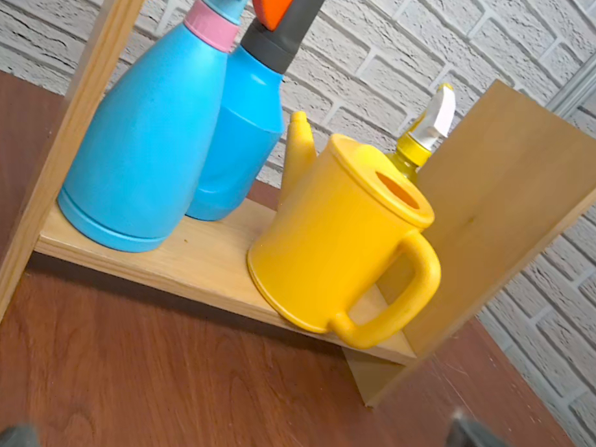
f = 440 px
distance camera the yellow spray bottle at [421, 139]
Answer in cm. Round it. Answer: 41cm
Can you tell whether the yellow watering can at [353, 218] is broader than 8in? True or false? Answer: false
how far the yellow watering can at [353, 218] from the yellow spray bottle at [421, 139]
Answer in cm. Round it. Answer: 15cm
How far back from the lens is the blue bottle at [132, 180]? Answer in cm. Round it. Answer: 27cm
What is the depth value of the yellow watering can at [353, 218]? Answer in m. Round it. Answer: 0.31m
